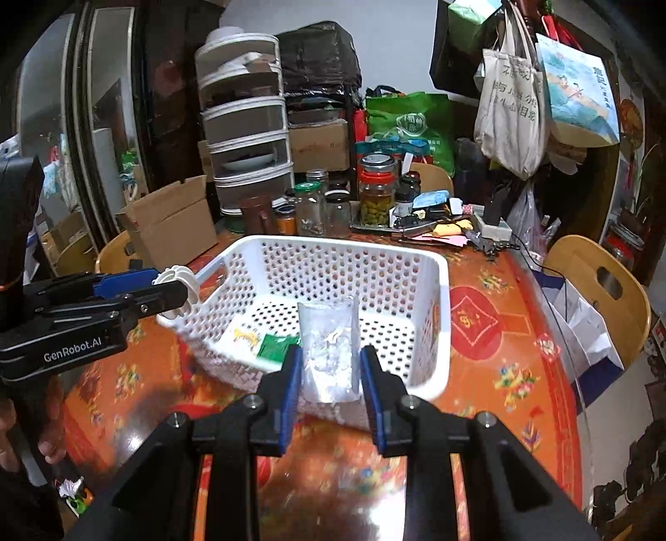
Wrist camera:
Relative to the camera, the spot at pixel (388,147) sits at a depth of 0.93 m.
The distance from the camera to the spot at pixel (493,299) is 0.40 m.
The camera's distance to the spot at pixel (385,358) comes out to 0.32 m.
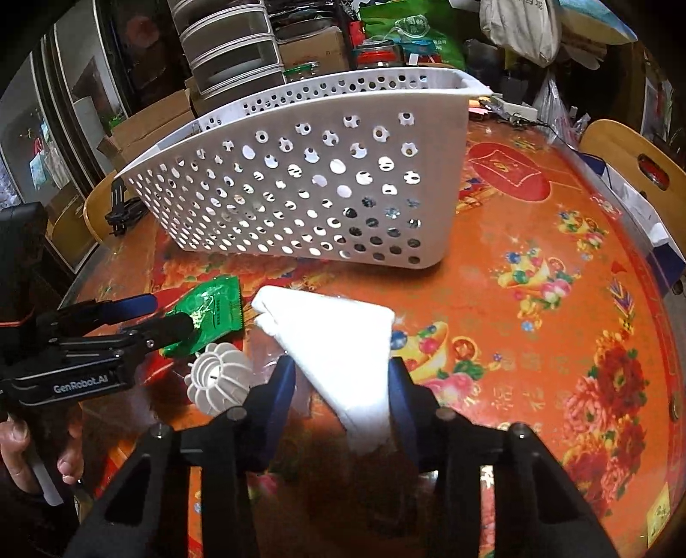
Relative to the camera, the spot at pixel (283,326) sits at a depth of 0.13 m.
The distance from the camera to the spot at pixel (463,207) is 0.22 m.
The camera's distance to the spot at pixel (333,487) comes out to 0.11 m.
